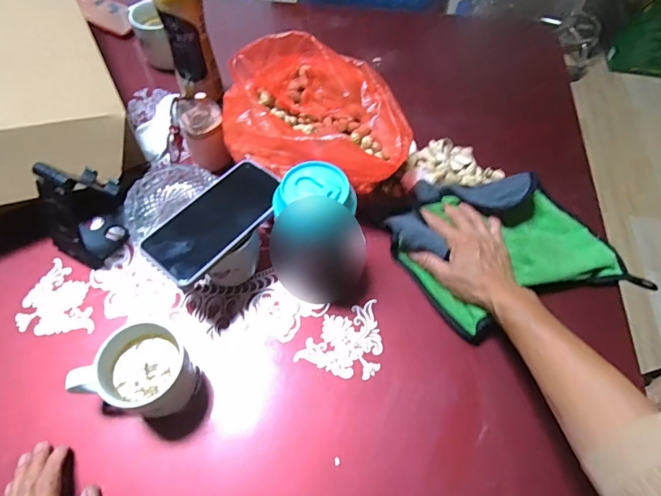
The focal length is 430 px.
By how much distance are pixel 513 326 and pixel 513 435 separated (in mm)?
108

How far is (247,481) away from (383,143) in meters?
0.413

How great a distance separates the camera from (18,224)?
0.527 metres

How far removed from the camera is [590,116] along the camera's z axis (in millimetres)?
1736

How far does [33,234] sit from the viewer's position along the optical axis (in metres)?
0.532

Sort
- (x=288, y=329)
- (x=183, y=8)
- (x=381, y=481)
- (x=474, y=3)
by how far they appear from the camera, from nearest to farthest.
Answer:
(x=381, y=481) < (x=288, y=329) < (x=183, y=8) < (x=474, y=3)

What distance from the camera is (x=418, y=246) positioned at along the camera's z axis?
0.515 m

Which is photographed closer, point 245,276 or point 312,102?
point 245,276

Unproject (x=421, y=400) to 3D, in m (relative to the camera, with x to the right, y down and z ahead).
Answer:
(0.095, 0.159, 0.457)

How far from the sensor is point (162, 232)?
0.451 meters

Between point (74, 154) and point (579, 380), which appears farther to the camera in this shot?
point (74, 154)

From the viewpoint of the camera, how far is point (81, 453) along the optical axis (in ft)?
1.360

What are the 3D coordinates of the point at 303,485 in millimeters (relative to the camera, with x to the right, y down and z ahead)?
(-27, 227, 411)

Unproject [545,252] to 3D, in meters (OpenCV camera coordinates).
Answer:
(0.257, 0.006, 0.529)

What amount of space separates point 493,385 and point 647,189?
5.021 ft

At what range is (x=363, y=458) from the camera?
1.396 feet

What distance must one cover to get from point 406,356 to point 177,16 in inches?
20.20

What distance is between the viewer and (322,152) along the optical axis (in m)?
0.518

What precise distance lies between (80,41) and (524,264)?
67.7 centimetres

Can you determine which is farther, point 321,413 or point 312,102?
point 312,102

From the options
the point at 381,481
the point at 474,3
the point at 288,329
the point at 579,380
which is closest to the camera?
the point at 579,380

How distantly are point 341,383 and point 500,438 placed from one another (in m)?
0.164

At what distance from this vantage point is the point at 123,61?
2.412ft
